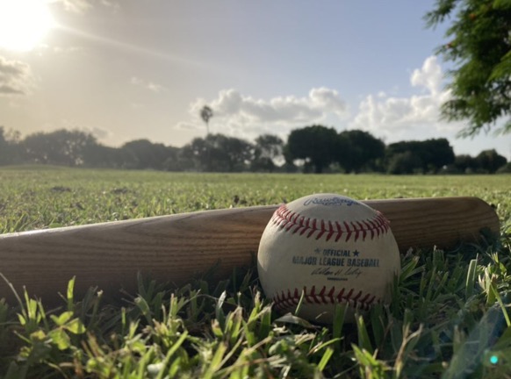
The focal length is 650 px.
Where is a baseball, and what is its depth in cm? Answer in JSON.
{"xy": [327, 257], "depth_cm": 33.6}
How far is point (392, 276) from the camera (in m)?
0.337
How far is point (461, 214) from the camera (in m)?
0.348
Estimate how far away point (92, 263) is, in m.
0.339
